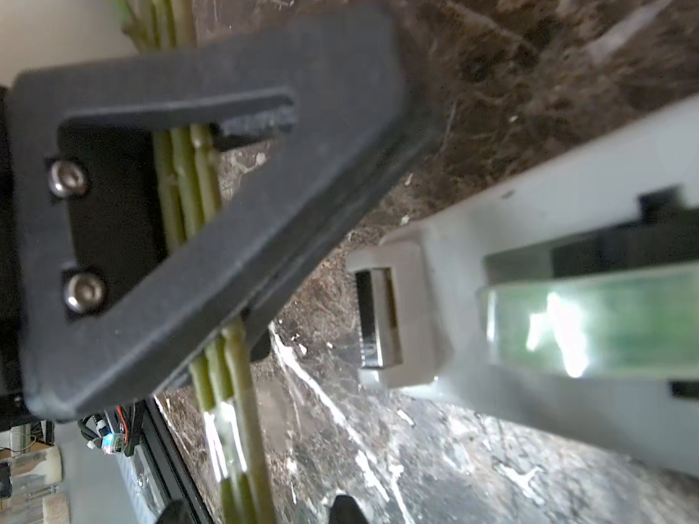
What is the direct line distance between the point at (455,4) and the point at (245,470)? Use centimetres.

Somewhere around 14.7 centimetres.

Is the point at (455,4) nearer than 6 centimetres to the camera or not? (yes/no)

no

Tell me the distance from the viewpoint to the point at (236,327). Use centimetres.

The point at (236,327) sits about 7.8 centimetres away.

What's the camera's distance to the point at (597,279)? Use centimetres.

Somewhere near 7.3 centimetres.

